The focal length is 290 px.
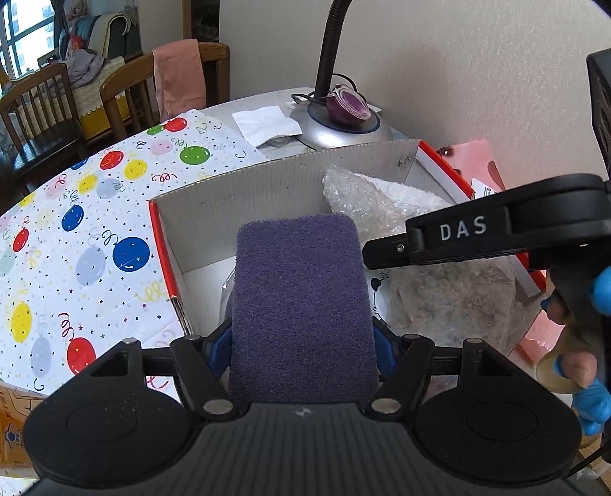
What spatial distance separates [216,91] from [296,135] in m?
0.678

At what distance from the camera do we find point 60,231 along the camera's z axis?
0.282 metres

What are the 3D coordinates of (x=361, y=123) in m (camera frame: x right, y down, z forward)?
(0.094, -0.209, 0.421)

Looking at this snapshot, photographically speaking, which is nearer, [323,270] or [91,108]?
[323,270]

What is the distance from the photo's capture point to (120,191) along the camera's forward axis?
331 millimetres

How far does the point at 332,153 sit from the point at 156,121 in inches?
35.95

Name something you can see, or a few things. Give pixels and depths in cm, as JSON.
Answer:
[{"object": "open cardboard box", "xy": [267, 183], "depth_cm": 24.0}, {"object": "purple-topped sponge", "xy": [302, 297], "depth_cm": 13.3}, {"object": "balloon tablecloth", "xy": [96, 229], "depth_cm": 29.3}]

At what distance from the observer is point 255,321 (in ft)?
0.418

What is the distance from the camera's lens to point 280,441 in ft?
0.163

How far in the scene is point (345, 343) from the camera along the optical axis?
12.1cm

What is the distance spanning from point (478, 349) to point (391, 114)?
0.581m

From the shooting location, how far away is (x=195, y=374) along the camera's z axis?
0.072 metres

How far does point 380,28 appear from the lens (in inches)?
16.85

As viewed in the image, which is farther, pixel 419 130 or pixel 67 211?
pixel 419 130

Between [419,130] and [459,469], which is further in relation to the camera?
[419,130]

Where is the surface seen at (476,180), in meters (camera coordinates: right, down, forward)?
(0.289, -0.123, 0.405)

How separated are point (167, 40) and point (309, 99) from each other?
1.701 meters

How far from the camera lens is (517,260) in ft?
0.693
